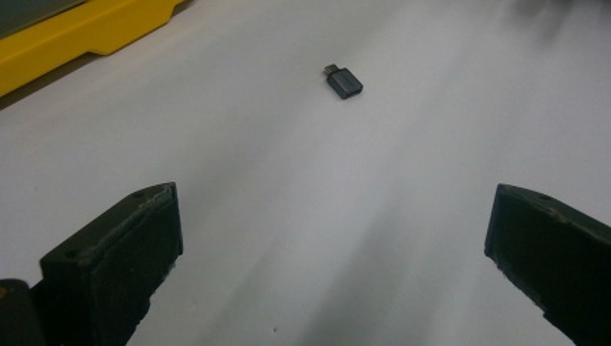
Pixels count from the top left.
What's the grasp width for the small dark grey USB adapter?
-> 1.5 cm
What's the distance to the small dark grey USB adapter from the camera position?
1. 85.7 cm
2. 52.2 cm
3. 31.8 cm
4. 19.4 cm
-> 4
